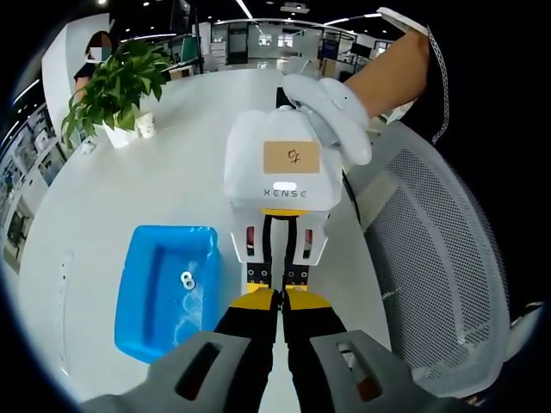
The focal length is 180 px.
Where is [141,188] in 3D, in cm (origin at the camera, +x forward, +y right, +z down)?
(29.7, -28.5, -4.2)

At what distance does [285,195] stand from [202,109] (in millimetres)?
645

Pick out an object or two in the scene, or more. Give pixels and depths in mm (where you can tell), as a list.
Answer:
- mesh office chair [439,259]
- container [147,259]: 196 mm
- washer [187,279]: 200 mm

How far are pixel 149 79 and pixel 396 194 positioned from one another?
62.6 cm

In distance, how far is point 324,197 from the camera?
8.5cm

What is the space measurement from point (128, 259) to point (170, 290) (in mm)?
68

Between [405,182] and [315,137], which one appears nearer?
[315,137]

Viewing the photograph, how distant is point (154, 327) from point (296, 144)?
25.4cm

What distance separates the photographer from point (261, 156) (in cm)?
8.2

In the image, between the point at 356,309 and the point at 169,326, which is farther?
the point at 356,309

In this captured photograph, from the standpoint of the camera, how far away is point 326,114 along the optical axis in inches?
3.08

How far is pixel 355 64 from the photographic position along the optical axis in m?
3.43

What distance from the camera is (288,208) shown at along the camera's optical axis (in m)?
0.09

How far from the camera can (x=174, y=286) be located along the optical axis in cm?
19.3

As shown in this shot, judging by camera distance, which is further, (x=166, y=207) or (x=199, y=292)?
(x=166, y=207)

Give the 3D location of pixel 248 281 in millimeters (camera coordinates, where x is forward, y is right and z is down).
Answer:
(159, -29, 68)

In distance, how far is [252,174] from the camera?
0.272 feet

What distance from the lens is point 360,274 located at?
226mm
